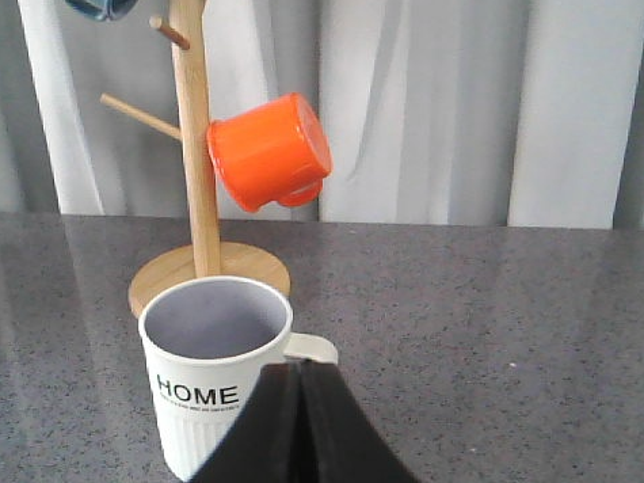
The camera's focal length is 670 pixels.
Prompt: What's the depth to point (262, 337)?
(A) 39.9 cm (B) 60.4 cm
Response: A

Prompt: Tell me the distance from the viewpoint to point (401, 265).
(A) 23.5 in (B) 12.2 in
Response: A

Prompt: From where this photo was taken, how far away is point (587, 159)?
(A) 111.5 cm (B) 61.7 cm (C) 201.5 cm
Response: B

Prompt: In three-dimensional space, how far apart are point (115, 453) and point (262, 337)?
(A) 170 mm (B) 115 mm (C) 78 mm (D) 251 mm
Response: B

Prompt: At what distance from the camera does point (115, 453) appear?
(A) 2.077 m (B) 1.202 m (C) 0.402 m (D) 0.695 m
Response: C

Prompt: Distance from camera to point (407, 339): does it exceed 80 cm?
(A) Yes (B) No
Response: B

